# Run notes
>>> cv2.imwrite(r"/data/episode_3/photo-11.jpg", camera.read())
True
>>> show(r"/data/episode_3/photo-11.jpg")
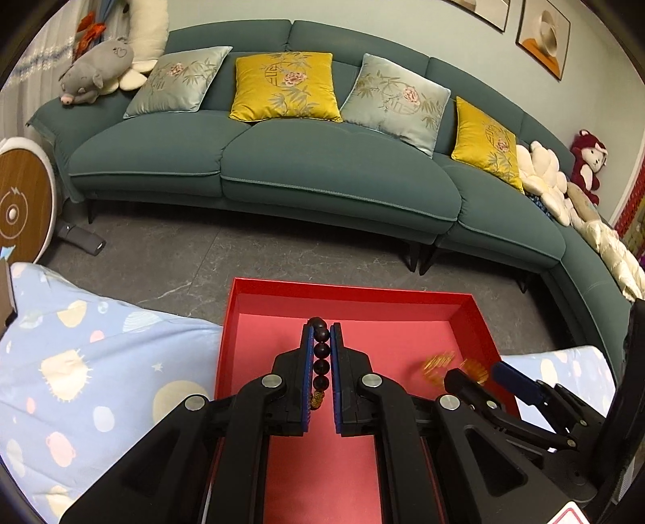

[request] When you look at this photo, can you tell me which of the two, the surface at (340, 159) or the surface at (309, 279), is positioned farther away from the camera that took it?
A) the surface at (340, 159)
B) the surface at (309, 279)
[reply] B
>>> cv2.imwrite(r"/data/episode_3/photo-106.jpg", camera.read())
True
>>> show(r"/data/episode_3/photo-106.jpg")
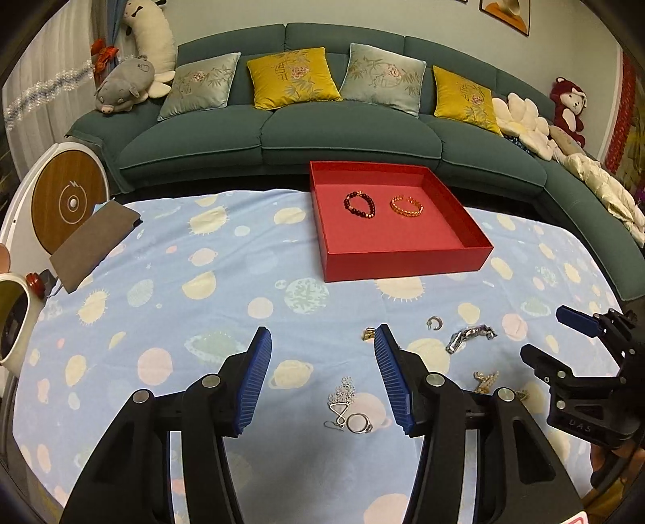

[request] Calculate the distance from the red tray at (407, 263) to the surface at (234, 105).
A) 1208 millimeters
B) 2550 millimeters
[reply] A
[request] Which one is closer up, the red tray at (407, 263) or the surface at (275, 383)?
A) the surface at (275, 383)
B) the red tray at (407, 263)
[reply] A
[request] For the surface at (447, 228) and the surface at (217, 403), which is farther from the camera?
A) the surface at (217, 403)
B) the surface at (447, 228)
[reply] B
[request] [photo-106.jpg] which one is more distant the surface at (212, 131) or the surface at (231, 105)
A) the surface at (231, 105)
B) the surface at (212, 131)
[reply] A
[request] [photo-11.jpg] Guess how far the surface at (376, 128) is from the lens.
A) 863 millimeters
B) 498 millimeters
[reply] A
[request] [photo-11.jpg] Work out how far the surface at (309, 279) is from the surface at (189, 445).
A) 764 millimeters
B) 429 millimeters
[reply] A
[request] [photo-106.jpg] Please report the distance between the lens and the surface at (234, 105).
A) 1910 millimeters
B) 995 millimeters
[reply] B
